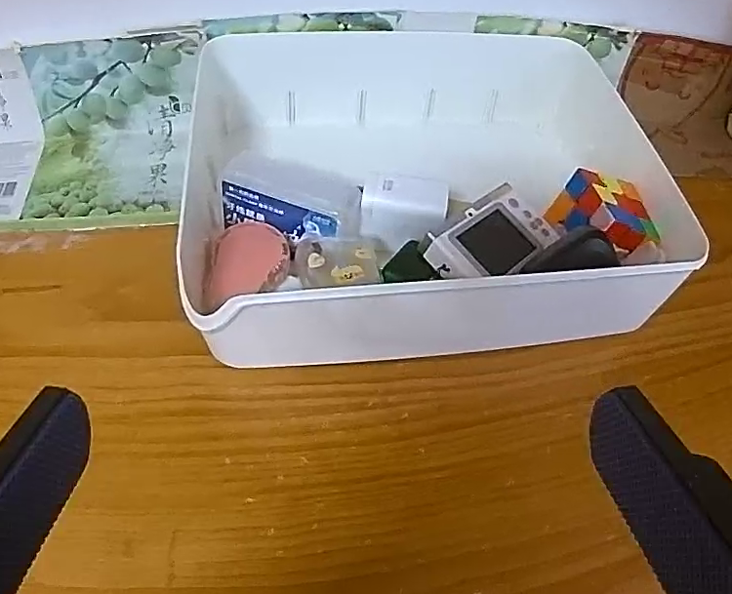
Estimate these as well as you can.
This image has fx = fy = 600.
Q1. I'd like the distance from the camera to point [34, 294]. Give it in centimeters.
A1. Approximately 37.5cm.

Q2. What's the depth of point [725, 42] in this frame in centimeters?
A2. Point [725, 42] sits about 47.8cm away.

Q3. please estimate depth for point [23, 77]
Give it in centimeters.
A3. Point [23, 77] sits about 40.9cm away.

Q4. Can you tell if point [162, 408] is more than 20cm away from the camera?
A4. yes

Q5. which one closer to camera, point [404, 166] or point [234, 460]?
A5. That would be point [234, 460].

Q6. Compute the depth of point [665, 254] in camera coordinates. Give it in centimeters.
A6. I'd say 37.1cm.

